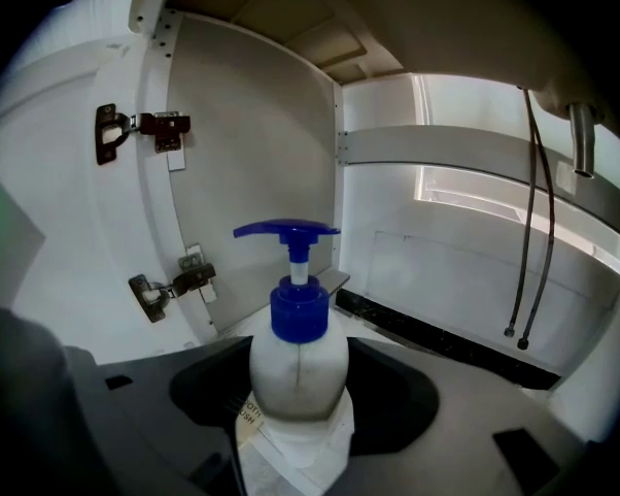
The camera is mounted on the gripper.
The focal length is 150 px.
The direct distance between pixel (x=433, y=352) and the white pump bottle at (x=297, y=373) works out to 22.7 inches.
The camera sees pixel (x=198, y=130) at a depth of 5.8 inches.
Pixel (x=403, y=171) is more remote from the camera than the white pump bottle at (x=297, y=373) by 11.3 inches.
Pixel (x=198, y=130) and pixel (x=245, y=147) are 2.9 inches apart.
Along the camera's viewing axis, pixel (x=335, y=179) is 15.8 inches out.
Of the two, pixel (x=217, y=319) and pixel (x=433, y=352), the farther is pixel (x=433, y=352).
The distance of pixel (x=335, y=179) from pixel (x=403, y=171) is about 6.9 inches.
The depth of pixel (x=270, y=204) is 10.5 inches.
